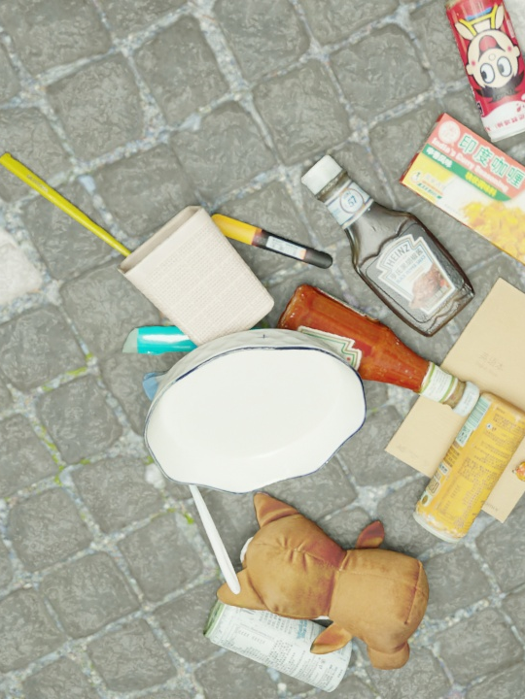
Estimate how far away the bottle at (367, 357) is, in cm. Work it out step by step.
Edges: (289, 300), (471, 411)
Physical size ≈ 20.7 cm
Apparent size = sqrt((471 - 289)^2 + (411 - 300)^2) = 213 px
Focal length ≈ 890 px
Depth = focal length * physical size / apparent size = 890 * 20.7 / 213 = 86.5 cm
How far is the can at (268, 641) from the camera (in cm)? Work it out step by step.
Edges: (211, 610), (347, 668)
Physical size ≈ 15.2 cm
Apparent size = sqrt((347 - 211)^2 + (668 - 610)^2) = 148 px
Depth = focal length * physical size / apparent size = 890 * 15.2 / 148 = 91.4 cm
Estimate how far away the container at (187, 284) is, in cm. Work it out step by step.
Edges: (163, 225), (248, 329)
Physical size ≈ 12.3 cm
Apparent size = sqrt((248 - 163)^2 + (329 - 225)^2) = 134 px
Depth = focal length * physical size / apparent size = 890 * 12.3 / 134 = 81.7 cm
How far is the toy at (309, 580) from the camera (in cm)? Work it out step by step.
Edges: (247, 549), (424, 616)
Physical size ≈ 18.8 cm
Apparent size = sqrt((424 - 247)^2 + (616 - 549)^2) = 189 px
Depth = focal length * physical size / apparent size = 890 * 18.8 / 189 = 88.5 cm
